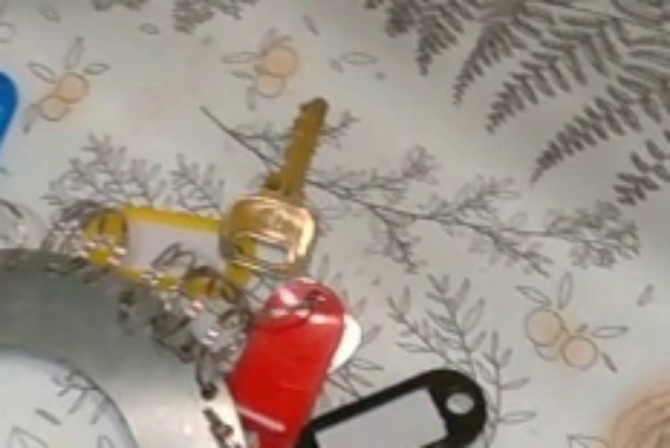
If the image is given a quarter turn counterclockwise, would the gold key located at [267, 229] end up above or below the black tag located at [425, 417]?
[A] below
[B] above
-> A
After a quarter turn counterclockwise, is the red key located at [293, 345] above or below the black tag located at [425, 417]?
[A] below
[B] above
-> A
